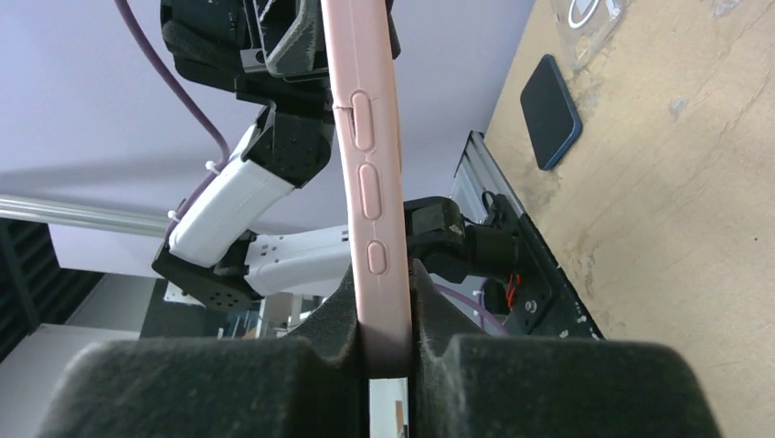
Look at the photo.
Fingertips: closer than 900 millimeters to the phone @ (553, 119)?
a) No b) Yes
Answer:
b
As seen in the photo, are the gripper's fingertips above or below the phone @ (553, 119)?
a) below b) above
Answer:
a
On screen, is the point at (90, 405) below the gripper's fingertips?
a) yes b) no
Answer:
a
